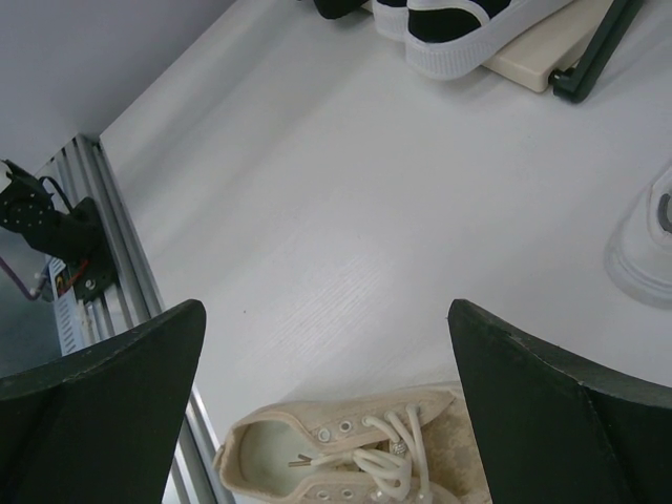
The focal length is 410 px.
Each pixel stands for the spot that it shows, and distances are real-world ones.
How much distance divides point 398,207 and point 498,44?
17.7 cm

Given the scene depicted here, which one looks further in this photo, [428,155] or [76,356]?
[428,155]

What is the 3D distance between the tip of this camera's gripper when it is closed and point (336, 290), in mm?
258

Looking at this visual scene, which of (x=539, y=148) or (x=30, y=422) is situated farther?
(x=539, y=148)

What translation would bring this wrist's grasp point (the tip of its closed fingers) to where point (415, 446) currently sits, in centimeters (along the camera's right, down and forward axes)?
(5.4, 10.1, 11.0)

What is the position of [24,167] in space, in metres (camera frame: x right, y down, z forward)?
(-0.597, -0.169, 0.780)

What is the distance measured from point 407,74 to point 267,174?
20.6cm

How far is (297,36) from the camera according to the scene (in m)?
0.603

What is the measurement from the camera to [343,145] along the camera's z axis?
47.7 centimetres

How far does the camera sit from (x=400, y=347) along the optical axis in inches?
14.02

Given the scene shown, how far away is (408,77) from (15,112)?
693 millimetres

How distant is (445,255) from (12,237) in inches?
30.90

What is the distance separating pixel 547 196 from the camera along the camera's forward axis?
35.1cm

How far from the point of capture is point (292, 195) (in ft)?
1.581

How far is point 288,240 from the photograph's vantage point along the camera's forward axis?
458 millimetres

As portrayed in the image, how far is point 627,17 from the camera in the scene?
0.322 m

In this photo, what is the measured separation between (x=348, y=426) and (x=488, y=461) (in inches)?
6.91

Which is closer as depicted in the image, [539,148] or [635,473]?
[635,473]

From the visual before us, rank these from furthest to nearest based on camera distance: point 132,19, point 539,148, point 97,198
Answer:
1. point 132,19
2. point 97,198
3. point 539,148

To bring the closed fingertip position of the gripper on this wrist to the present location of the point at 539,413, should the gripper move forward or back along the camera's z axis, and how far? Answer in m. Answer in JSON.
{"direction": "back", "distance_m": 0.063}

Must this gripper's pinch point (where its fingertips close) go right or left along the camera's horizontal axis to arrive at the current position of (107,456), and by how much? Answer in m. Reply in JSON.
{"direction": "left", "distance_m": 0.044}

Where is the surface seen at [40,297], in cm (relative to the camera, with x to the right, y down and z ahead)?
(-45.7, 6.5, 62.8)

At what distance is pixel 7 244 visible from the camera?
2.428 ft

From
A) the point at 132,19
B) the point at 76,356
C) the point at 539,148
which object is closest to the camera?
the point at 76,356

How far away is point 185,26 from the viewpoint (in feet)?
2.481

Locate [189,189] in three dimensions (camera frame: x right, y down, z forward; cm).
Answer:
(-20.4, -9.2, 57.2)

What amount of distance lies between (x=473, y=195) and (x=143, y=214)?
46.3 centimetres
